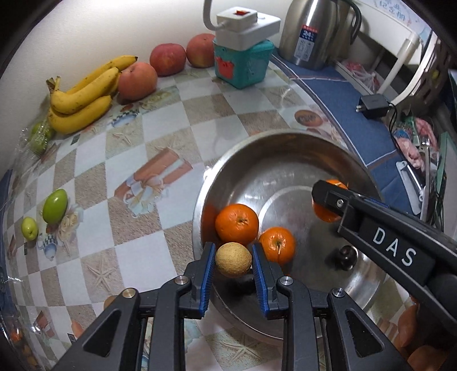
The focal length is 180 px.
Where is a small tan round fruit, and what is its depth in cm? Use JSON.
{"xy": [234, 259], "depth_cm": 10.9}
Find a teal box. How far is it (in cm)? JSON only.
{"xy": [243, 68], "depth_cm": 21.2}
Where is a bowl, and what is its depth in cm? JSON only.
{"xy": [268, 173], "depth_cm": 19.8}
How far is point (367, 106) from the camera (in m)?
0.24
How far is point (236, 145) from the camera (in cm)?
17.3
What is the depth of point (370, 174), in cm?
17.2
